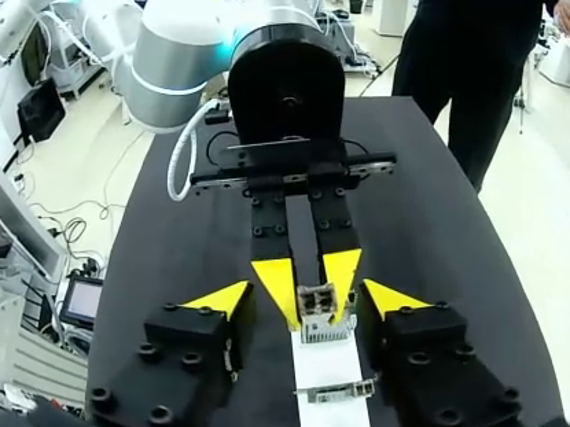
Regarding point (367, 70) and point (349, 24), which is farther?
point (367, 70)

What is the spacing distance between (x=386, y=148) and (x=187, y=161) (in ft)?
1.362

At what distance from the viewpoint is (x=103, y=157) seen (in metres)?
1.874

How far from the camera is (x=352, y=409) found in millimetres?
284

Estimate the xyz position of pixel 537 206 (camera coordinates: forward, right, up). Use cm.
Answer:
(133.4, 159.2, -1.0)

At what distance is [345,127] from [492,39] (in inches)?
19.50

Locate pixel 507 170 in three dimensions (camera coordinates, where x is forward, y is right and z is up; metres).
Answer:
(1.545, 1.508, 0.252)

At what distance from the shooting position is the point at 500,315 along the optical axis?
32.2 centimetres

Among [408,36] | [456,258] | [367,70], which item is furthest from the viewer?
[367,70]

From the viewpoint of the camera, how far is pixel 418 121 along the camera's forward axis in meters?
0.616

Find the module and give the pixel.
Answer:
(322, 306)

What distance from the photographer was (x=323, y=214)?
0.160 meters

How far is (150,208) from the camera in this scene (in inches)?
19.92

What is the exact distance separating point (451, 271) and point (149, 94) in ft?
1.552

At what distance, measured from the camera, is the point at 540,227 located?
124.2 centimetres

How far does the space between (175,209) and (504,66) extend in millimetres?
893

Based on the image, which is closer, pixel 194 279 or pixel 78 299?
pixel 194 279

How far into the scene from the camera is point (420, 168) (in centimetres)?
52.0
